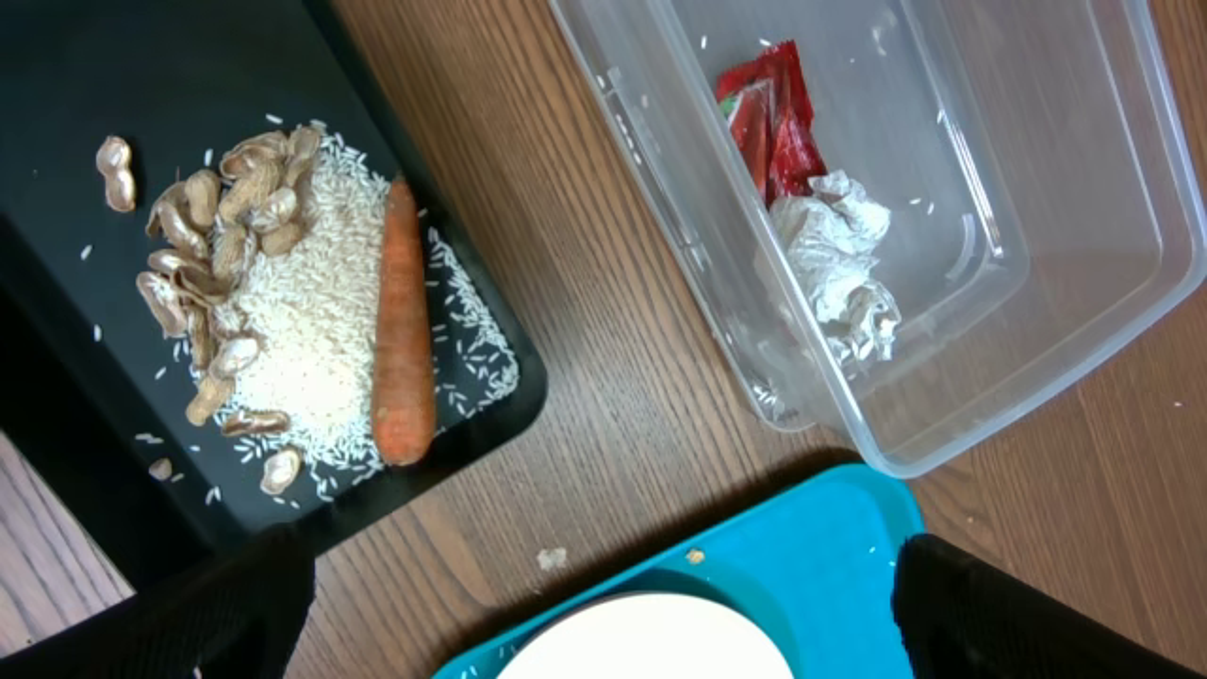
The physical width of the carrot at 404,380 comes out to 2.1 cm.
